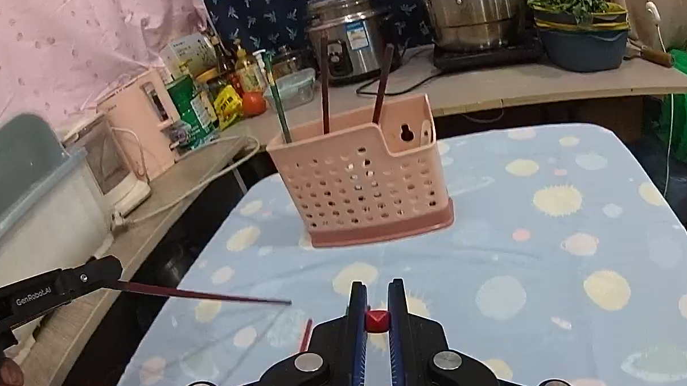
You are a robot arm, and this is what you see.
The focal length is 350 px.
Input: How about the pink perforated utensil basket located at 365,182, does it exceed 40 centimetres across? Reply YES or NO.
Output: NO.
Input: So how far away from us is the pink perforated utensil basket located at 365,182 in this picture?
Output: 38.5 centimetres.
